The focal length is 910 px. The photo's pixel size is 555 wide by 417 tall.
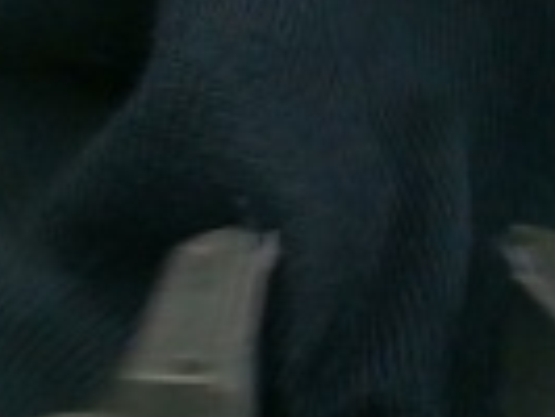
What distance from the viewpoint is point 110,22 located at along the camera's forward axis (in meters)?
0.13

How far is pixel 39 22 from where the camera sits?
0.13 metres

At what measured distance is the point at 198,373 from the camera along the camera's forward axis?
7.3 centimetres

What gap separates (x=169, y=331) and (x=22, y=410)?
0.102 feet

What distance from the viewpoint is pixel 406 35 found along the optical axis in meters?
0.11

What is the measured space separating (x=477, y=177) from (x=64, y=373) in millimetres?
54

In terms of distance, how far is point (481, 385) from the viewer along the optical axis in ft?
0.33

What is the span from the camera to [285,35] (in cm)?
10.2

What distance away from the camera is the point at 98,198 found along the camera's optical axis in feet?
0.34

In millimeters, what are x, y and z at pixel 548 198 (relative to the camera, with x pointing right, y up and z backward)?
(34, 1, -113)

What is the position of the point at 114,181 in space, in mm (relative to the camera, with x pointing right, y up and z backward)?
(-18, 3, -103)

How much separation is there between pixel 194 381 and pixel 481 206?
53 millimetres

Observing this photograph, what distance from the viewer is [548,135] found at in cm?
11.4

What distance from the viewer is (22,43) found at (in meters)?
0.13

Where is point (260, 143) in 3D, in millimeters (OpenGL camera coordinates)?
(-2, 7, -97)

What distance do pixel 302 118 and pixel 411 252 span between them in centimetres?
1.9
